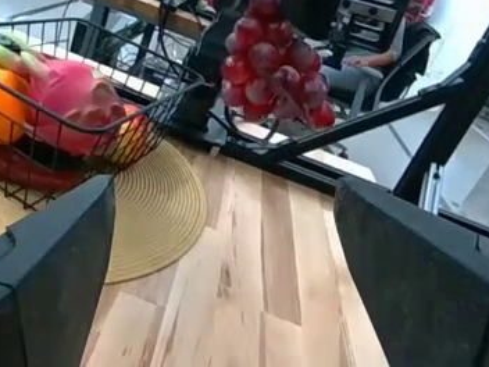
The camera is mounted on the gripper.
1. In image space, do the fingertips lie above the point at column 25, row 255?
yes
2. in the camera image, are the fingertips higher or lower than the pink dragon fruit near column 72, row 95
lower
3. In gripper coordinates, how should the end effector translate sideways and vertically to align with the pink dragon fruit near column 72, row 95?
left 13 centimeters, down 7 centimeters
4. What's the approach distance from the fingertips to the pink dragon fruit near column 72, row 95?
~32 centimeters
